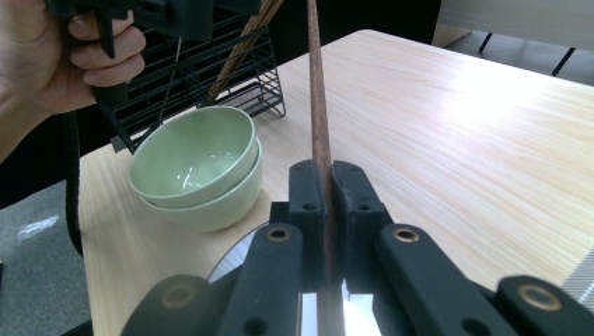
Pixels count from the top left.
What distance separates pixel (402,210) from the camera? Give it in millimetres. 291 millimetres
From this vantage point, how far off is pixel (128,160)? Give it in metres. 0.432 metres
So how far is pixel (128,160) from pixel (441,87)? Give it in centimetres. 46.0 centimetres
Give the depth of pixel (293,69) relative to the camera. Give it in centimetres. 55.8 centimetres
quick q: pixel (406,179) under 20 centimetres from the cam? No
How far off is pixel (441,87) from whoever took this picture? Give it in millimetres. 434 millimetres
